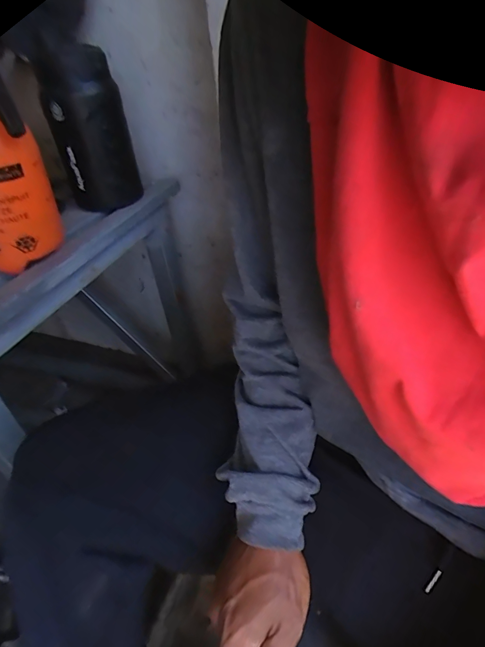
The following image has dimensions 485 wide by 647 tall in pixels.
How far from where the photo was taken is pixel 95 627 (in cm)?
39.5

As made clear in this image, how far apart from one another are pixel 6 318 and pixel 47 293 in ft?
0.265

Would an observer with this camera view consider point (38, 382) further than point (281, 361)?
Yes

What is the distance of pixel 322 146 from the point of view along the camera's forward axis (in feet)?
0.702

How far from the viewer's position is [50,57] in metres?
0.653

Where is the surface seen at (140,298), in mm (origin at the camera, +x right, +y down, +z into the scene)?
(-346, -84, 1301)

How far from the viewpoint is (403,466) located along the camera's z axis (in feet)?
1.044

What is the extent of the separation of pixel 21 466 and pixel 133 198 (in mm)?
586

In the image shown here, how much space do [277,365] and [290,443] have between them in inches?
2.80

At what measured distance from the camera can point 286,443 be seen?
33.9 centimetres

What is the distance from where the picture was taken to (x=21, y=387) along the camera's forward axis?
4.440ft

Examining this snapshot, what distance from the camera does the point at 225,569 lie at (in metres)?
0.356

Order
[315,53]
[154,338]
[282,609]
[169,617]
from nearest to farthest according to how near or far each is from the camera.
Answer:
1. [315,53]
2. [282,609]
3. [169,617]
4. [154,338]

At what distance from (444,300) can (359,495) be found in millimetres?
233

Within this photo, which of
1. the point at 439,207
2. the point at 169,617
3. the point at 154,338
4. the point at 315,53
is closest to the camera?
the point at 439,207

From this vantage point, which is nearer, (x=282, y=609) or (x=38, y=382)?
(x=282, y=609)

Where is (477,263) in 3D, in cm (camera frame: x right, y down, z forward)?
(9.4, -2.4, 15.4)

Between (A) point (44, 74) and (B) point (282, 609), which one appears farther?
(A) point (44, 74)

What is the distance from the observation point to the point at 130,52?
0.817 metres

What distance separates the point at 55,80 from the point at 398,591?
858 mm

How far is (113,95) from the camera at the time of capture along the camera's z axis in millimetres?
725

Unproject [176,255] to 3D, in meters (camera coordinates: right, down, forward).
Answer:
(-0.175, -0.180, 1.025)

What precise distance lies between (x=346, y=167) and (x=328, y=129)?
0.043 metres
